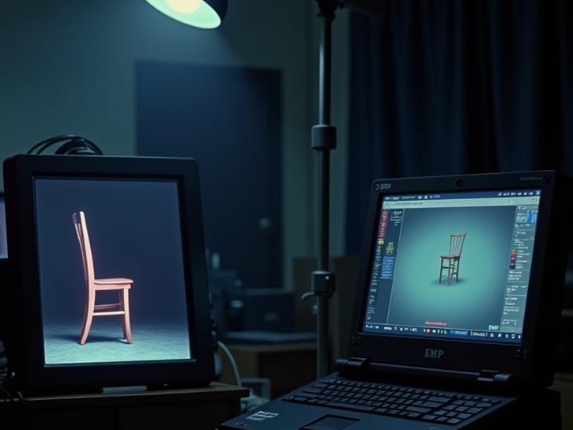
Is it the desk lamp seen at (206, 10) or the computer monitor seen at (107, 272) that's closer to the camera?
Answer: the computer monitor
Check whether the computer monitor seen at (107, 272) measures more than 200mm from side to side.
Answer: yep
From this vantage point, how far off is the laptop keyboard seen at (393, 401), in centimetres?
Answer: Its depth is about 231.5cm.
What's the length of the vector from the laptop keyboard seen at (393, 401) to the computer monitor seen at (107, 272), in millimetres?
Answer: I'd say 471mm.
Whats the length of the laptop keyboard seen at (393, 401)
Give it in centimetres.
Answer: around 28.5cm
